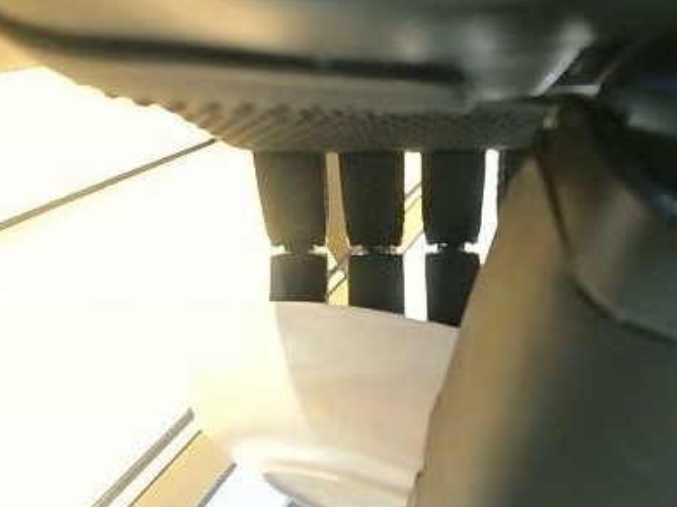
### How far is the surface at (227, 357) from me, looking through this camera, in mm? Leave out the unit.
114

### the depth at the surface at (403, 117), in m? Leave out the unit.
0.073

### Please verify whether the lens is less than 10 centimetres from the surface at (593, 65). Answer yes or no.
Yes

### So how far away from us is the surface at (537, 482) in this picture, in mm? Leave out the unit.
64

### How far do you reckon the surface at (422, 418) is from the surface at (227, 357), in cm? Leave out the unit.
4.4

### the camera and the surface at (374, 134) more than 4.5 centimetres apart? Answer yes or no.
Yes

